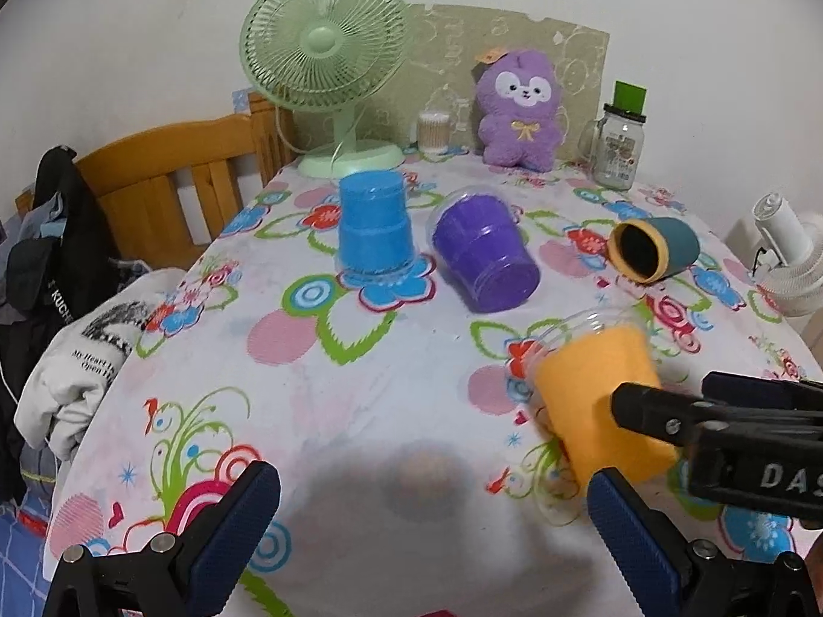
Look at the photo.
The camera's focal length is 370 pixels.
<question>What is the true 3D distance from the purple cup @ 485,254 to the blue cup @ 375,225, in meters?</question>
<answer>Roughly 0.090 m.</answer>
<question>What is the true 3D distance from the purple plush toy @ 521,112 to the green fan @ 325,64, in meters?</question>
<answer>Roughly 0.302 m.</answer>
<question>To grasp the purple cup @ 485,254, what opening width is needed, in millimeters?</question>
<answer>I'd estimate 61 mm.</answer>
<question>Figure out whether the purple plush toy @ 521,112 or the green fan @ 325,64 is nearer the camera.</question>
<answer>The green fan.</answer>
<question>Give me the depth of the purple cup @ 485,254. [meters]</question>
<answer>0.248 m from the camera.</answer>
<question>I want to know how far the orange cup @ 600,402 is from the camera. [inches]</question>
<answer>The depth is 6.2 in.</answer>
